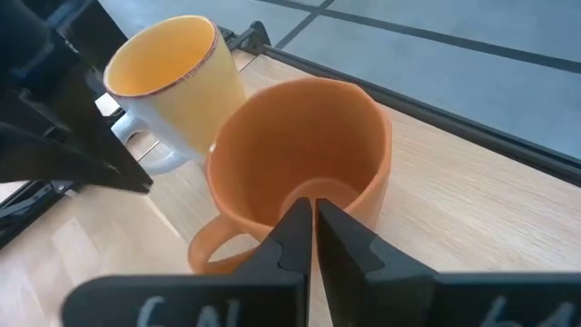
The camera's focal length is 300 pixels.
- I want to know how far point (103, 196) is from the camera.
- I'd estimate 49.5 centimetres.
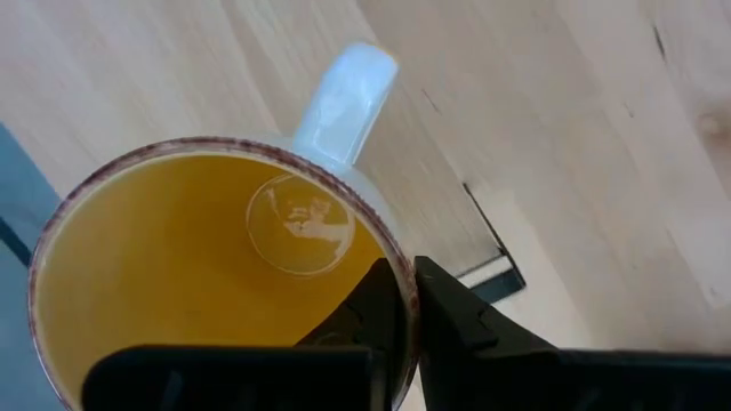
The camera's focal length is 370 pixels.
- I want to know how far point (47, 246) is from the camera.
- I'd estimate 8.5 centimetres.
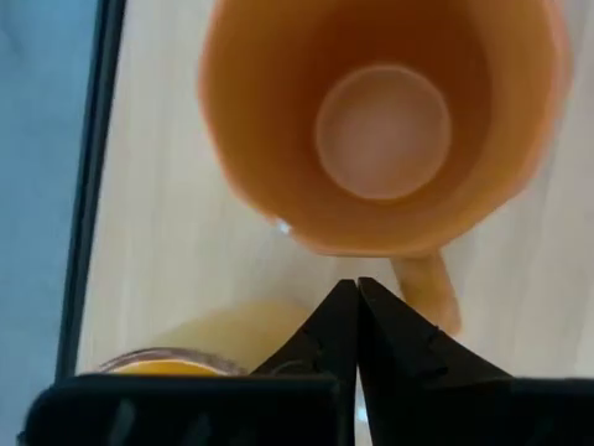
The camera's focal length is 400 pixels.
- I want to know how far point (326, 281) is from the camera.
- I'd estimate 19.4 centimetres.
